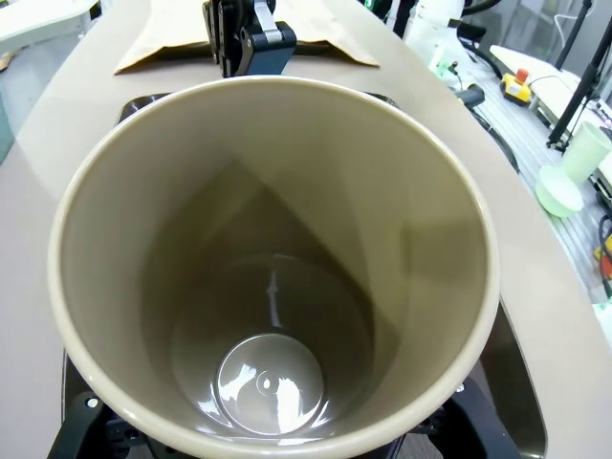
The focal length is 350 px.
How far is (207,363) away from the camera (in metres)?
0.153

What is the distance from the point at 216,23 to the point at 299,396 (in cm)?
23.8

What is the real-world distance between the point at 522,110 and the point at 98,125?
1007 mm

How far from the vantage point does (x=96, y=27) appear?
0.503m

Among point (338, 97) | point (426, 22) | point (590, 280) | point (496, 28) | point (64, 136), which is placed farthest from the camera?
point (496, 28)

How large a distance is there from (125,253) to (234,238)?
0.177 feet

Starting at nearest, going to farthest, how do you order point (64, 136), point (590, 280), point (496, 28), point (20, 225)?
point (20, 225)
point (64, 136)
point (590, 280)
point (496, 28)

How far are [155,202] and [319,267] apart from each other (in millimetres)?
78

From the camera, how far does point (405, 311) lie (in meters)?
0.115

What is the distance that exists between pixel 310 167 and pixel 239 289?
0.069m

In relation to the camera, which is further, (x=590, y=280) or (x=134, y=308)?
(x=590, y=280)

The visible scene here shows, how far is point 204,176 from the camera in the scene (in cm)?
12.1

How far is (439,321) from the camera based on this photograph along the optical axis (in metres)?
0.089

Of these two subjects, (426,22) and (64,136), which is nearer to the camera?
(64,136)

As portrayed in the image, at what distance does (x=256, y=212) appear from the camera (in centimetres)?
14.2

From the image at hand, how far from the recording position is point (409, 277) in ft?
0.371

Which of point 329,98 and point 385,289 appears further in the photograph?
point 385,289

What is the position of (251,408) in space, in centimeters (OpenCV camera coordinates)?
(-2.2, 8.1, 14.9)

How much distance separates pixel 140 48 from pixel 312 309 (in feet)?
1.482

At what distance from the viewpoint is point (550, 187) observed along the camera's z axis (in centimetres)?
51.5

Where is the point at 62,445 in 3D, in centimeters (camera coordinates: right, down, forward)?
(-6.2, 5.4, 6.3)

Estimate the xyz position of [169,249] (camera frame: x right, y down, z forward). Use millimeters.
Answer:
(-50, 5, 127)

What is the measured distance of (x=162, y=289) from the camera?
0.421 feet
